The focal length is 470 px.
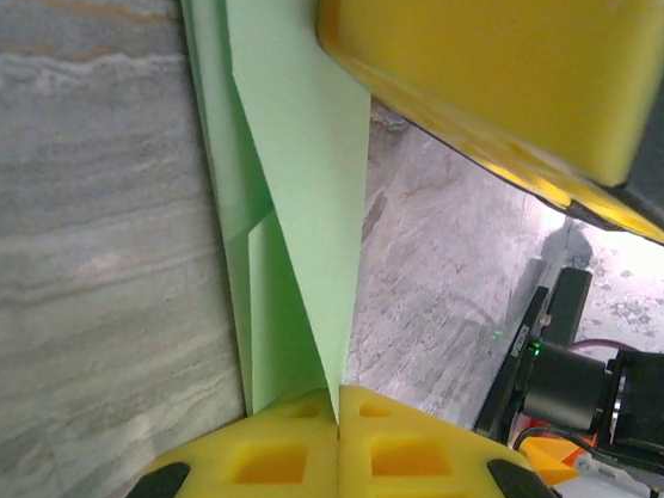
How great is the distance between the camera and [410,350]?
152mm

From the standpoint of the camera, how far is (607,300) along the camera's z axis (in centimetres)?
63.6

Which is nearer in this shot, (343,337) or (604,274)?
(343,337)

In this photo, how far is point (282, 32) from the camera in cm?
6.0

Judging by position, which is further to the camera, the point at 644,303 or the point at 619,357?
the point at 644,303

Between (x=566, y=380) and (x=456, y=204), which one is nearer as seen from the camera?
(x=456, y=204)

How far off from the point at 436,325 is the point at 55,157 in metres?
0.149

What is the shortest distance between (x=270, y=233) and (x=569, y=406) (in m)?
0.366

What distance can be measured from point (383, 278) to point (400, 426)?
50 millimetres

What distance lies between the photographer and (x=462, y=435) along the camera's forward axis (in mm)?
70

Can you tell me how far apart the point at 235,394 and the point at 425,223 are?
80 millimetres

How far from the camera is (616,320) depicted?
2.103 ft

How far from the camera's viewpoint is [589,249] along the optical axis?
0.624 meters

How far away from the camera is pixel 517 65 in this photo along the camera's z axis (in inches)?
1.99

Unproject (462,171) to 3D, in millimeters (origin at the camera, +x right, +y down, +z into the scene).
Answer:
(43, -26, 155)

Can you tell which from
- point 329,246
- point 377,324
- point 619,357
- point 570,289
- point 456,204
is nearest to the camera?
point 329,246

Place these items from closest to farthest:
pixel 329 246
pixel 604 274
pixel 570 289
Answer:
pixel 329 246
pixel 570 289
pixel 604 274

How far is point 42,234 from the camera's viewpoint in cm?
4.4

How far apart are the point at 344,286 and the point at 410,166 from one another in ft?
0.144

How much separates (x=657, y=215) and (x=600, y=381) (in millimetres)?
358

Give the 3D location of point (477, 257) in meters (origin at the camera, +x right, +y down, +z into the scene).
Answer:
(0.063, 0.004, 0.203)

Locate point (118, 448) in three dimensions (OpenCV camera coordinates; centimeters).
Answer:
(-2.7, 2.5, 5.9)

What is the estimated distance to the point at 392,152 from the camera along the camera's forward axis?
0.106 m
